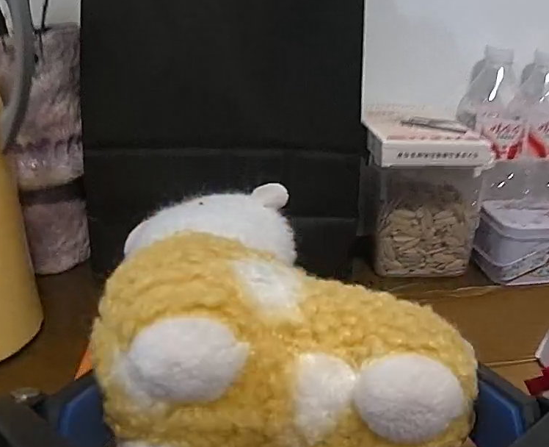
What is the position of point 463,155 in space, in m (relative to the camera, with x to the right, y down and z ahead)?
(0.158, -0.057, 0.435)

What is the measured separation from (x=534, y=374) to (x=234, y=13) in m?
0.382

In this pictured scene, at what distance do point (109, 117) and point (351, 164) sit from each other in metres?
0.223

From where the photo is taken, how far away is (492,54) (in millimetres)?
531

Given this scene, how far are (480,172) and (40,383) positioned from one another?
41.0 centimetres

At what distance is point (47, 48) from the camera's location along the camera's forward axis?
447 mm

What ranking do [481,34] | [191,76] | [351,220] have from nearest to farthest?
[191,76] → [351,220] → [481,34]

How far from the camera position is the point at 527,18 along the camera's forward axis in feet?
1.785

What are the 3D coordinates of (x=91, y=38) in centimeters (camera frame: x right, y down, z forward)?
(-16.4, -16.5, 44.9)

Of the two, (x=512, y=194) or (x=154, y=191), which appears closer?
(x=154, y=191)

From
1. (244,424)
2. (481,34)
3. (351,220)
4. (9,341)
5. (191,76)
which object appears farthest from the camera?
(481,34)

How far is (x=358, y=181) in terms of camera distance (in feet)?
1.599

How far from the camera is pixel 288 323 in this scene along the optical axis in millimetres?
115

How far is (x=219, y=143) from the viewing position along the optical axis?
1.584 feet

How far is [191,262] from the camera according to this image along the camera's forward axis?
12.0 centimetres

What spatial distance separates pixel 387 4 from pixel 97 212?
14.44 inches

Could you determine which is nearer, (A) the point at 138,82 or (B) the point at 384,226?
(A) the point at 138,82

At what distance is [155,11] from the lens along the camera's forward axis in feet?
1.457

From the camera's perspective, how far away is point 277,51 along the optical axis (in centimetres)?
45.2

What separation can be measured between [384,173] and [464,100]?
0.558ft

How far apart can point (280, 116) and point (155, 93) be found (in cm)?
11.2

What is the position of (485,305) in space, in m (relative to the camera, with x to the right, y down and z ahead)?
(0.149, 0.058, 0.363)

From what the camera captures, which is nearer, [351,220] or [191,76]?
[191,76]
